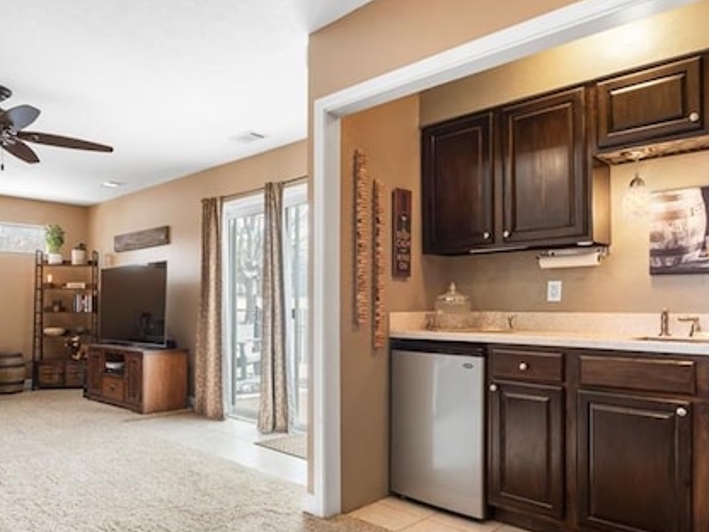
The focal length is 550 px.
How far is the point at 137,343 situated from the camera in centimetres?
590

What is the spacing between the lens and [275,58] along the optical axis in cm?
332

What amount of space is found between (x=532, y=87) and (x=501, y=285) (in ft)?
3.78

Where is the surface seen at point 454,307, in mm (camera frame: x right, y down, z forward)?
(607, 269, 3526)

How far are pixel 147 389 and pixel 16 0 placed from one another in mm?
3799

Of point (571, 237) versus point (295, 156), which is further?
point (295, 156)

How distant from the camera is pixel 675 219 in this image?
2986 millimetres

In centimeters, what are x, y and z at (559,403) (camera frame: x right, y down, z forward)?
(94, 64, 265)

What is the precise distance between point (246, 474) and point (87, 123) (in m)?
3.02

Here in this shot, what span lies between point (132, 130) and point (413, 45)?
113 inches

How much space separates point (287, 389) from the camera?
489 centimetres

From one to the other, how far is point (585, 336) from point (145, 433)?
3491 mm

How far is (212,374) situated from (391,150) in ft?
10.2

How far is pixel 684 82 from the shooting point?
2.70 meters

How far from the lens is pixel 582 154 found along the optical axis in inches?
117

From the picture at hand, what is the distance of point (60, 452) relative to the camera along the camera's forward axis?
12.4 ft

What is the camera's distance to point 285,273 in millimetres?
4970

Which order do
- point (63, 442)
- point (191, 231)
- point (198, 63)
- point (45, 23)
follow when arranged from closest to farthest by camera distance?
point (45, 23)
point (198, 63)
point (63, 442)
point (191, 231)

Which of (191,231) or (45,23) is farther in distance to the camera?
(191,231)

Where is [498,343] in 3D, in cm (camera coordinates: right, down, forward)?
(71, 40, 286)

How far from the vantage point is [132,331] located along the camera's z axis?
19.6 feet

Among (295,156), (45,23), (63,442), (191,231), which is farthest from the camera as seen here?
(191,231)
